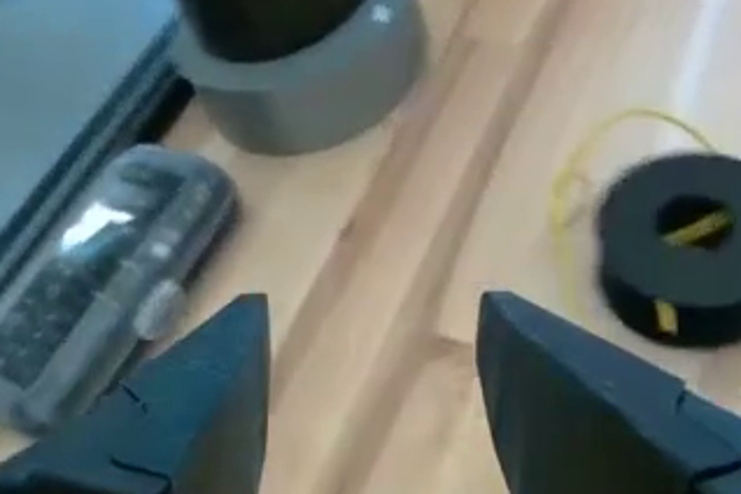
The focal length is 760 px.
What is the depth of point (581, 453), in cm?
7.4
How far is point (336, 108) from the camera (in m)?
0.39
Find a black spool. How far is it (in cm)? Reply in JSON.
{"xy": [714, 278], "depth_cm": 25.7}
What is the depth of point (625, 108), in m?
0.36
